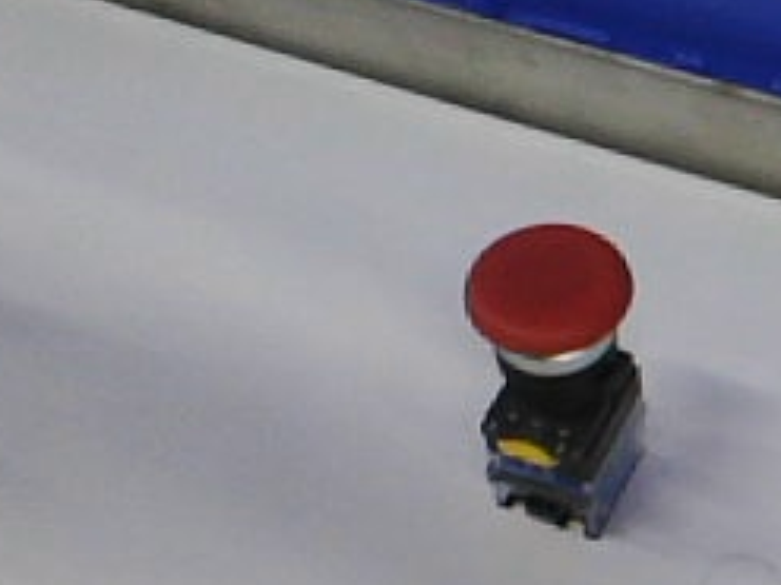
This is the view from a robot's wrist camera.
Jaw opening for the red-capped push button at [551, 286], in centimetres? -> approx. 4 centimetres
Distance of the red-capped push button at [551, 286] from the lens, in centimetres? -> approx. 35 centimetres
